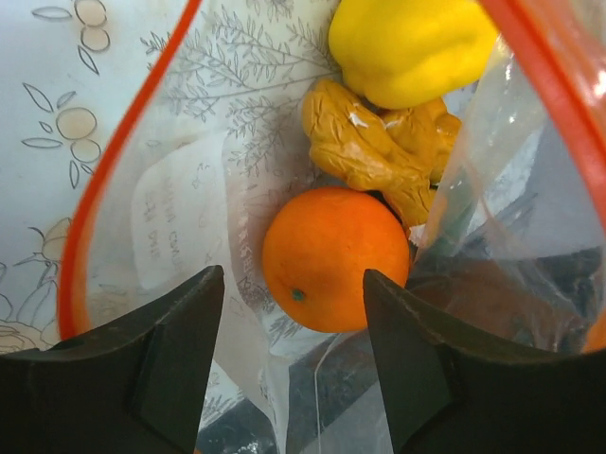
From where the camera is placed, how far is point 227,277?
204 mm

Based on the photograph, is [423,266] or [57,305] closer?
[57,305]

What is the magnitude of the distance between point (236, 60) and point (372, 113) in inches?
3.00

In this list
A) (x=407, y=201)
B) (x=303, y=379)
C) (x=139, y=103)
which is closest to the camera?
(x=139, y=103)

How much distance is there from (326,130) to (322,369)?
0.222 meters

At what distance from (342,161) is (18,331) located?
0.149 metres

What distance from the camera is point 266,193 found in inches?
7.95

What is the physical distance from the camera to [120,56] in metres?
0.130

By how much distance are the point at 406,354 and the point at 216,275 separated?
2.94 inches

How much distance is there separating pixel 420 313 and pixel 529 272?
125mm

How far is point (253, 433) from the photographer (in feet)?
0.913

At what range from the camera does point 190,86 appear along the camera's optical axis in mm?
152

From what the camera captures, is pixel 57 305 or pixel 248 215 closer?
pixel 57 305

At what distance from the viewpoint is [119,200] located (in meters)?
0.148

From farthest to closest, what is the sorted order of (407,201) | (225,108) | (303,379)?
(303,379)
(407,201)
(225,108)

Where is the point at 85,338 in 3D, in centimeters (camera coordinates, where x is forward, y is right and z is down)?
(7.6, -4.4, 2.2)

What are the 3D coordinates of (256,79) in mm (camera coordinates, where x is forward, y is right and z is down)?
(172, -18, -70)

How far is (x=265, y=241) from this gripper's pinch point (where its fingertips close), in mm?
52

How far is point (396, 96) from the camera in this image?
0.601 ft

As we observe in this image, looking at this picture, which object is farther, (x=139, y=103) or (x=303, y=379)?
(x=303, y=379)

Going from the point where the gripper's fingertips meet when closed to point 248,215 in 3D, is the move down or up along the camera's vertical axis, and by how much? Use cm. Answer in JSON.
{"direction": "up", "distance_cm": 2.6}

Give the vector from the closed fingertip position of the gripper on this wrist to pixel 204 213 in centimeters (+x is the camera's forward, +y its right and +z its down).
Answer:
(2.9, -4.3, -2.6)

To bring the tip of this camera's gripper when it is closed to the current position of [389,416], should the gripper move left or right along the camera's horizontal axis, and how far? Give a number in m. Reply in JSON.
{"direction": "right", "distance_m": 0.030}

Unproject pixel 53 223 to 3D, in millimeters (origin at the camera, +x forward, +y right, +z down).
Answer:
(134, -89, -2)

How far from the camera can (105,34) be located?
0.410 feet

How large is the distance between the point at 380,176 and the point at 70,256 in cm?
13.8

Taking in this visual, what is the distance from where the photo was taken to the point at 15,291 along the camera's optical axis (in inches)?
5.27
